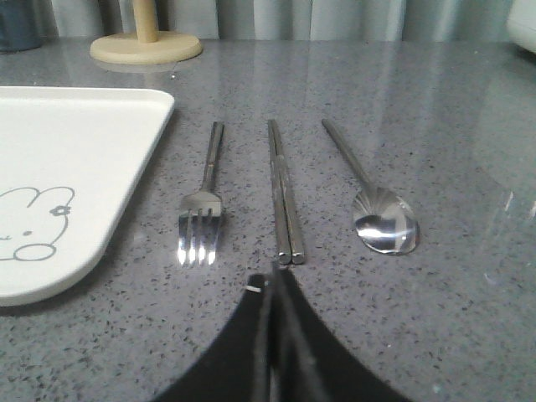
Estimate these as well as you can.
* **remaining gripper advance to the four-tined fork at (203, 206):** 0.117 m.
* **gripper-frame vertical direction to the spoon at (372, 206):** Down.
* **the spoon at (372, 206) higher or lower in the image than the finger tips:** Higher.
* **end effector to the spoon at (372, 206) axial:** 0.140 m.
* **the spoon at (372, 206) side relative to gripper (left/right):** Right.
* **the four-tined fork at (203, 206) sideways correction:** Left 0.039 m.
